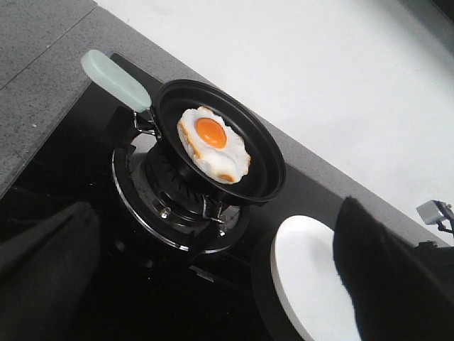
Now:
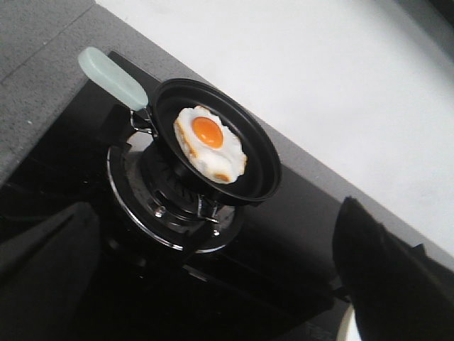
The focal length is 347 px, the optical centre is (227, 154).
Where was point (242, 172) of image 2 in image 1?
[246, 172]
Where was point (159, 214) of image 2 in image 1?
[165, 215]
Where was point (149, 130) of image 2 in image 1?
[152, 131]
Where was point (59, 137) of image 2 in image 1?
[64, 140]
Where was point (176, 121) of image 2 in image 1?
[180, 122]
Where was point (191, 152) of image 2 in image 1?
[194, 153]
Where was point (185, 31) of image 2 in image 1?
[187, 32]
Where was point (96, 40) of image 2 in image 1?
[99, 42]
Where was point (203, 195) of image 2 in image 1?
[208, 195]
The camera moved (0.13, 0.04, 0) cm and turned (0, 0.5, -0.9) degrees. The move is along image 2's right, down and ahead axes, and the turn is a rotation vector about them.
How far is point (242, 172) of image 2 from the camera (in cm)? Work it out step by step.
Same point in image 1: (246, 172)
Lens distortion: small
Corrected for the turn = (246, 172) rotated by (0, -0.5, 0.9) degrees = (243, 172)
Shift in x = 243 - 242 = 1 px, too small to triangulate
Depth by eye ~ 37.6 cm
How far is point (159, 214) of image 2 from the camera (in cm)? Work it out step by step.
Same point in image 1: (165, 215)
Lens distortion: small
Corrected for the turn = (165, 215) rotated by (0, -0.5, 0.9) degrees = (161, 214)
Shift in x = 161 - 159 = 2 px, too small to triangulate
Depth by eye ~ 34.6 cm
